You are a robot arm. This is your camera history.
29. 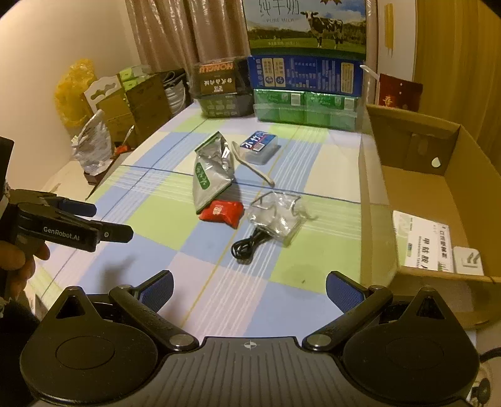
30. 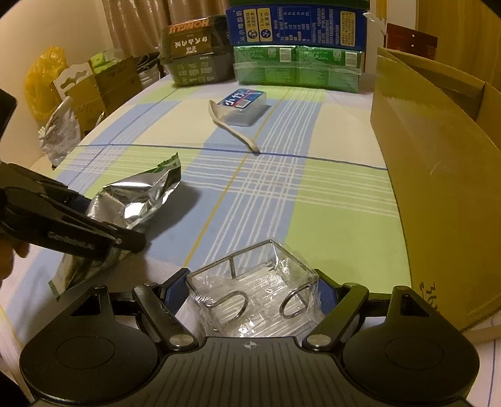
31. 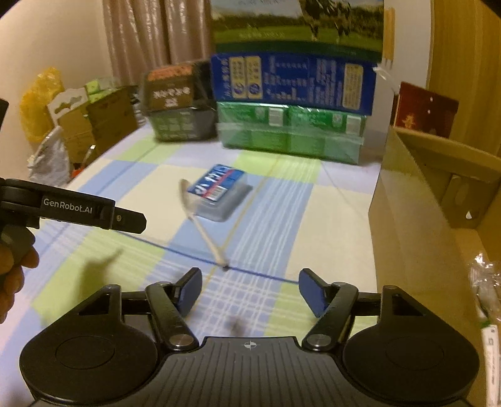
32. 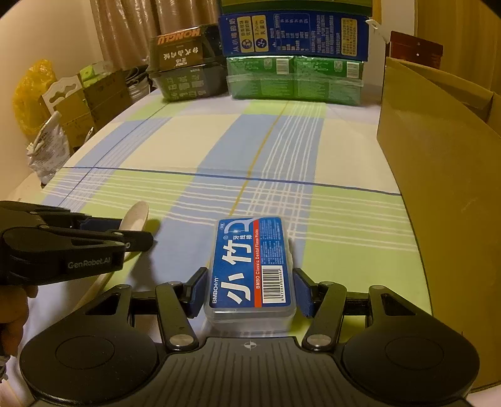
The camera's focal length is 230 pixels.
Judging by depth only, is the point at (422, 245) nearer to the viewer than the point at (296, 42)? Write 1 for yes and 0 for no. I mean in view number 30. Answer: 1
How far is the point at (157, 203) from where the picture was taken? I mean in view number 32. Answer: about 25.1 cm
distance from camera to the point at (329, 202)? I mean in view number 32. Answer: about 22.3 cm
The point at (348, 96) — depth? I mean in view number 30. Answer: about 38.4 cm
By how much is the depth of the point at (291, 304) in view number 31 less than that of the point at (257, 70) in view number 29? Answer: 28.1 cm
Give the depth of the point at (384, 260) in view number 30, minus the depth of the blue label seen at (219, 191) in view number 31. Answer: -12.3 cm
